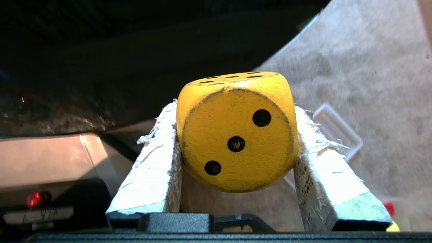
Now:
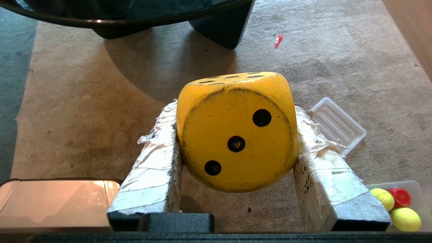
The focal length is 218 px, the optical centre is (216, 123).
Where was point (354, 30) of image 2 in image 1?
[366, 9]
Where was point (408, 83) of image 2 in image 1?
[415, 82]
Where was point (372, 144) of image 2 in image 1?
[366, 153]
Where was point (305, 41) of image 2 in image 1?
[307, 27]
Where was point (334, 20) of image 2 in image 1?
out of view
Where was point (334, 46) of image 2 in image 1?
[340, 32]
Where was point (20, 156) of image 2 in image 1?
out of view
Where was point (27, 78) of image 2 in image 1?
out of view
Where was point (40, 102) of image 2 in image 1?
out of view
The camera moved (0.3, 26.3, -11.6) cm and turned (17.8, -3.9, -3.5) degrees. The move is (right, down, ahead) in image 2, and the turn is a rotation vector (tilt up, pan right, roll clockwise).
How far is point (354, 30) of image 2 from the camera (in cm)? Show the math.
In image 1: (366, 9)
Lens distortion: small
Corrected for the turn = (366, 9) rotated by (-17.8, 3.9, 3.5) degrees = (377, 91)
Disparity in y = 91 - 30 = 61 px
Pixels from centre = 91 - 123 = -32 px
Depth = (focal length * move down - pixels from centre * move ahead) / disparity = (218 * 26.3 - (-32) * (-11.6)) / 61 = (5733.4 - 371.2) / 61 = 5362.2 / 61 = 87.9 cm
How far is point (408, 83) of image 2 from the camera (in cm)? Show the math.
In image 1: (415, 82)
Lens distortion: small
Corrected for the turn = (415, 82) rotated by (-17.8, 3.9, 3.5) degrees = (444, 163)
Disparity in y = 163 - 83 = 80 px
Pixels from centre = 163 - 123 = 40 px
Depth = (focal length * move down - pixels from centre * move ahead) / disparity = (218 * 26.3 - 40 * (-11.6)) / 80 = (5733.4 - (-464)) / 80 = 6197.4 / 80 = 77.5 cm
